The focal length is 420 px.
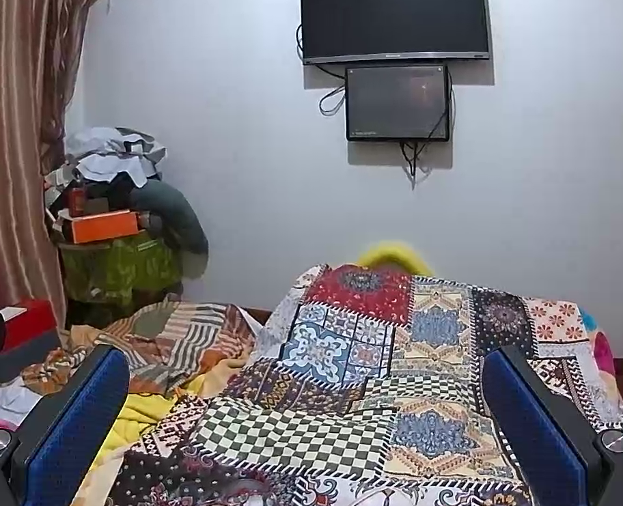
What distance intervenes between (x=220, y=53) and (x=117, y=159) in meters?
0.66

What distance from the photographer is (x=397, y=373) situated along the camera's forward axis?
2.524 feet

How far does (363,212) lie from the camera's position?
1.71 meters

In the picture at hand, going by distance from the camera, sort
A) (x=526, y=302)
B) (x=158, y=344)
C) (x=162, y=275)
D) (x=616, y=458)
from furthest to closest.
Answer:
(x=162, y=275) > (x=158, y=344) > (x=526, y=302) > (x=616, y=458)

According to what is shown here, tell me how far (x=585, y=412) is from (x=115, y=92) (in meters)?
2.34

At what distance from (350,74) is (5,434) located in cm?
162.4

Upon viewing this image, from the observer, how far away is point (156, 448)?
49.0 centimetres

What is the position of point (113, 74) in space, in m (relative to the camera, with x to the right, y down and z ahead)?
(-1.060, -0.948, 1.941)

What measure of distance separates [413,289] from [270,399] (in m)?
0.47

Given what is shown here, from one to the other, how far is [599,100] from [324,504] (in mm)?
1637

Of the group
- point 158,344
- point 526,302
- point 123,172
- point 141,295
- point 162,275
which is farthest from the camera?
point 162,275

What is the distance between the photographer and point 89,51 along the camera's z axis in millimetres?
1969

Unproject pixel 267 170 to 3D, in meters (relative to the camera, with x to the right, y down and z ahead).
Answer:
(-0.190, -0.357, 1.797)

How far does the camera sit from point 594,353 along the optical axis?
0.75 metres

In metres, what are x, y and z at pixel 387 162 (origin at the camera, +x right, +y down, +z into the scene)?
(0.302, -0.354, 1.625)

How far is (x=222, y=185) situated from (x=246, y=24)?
0.74m

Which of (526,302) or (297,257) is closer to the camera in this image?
(526,302)

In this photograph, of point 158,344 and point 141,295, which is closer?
point 158,344

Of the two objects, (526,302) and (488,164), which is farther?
(488,164)

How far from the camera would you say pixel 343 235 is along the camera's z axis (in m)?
1.77

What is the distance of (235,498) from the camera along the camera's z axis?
403 mm

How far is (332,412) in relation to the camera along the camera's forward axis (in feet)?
2.14

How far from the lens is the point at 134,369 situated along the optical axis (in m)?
0.98
